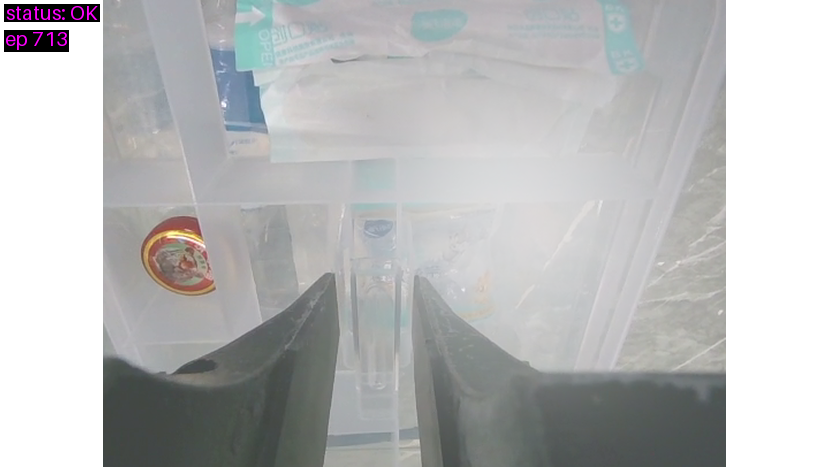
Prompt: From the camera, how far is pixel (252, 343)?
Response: 3.4 inches

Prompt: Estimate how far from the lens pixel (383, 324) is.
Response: 5.8 inches

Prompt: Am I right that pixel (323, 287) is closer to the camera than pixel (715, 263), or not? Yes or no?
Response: yes

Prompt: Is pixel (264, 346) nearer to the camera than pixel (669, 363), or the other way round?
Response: pixel (264, 346)

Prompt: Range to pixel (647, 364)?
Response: 14.9 inches

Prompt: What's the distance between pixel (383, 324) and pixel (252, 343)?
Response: 2.6 inches

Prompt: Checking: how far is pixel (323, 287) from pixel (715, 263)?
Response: 12.3 inches

